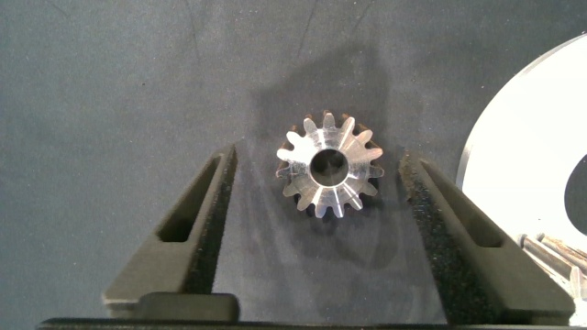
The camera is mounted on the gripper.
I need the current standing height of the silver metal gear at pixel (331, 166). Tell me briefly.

It's 2.7 centimeters tall.

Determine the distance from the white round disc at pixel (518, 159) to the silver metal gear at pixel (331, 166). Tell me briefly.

Straight line: 8.4 centimeters.

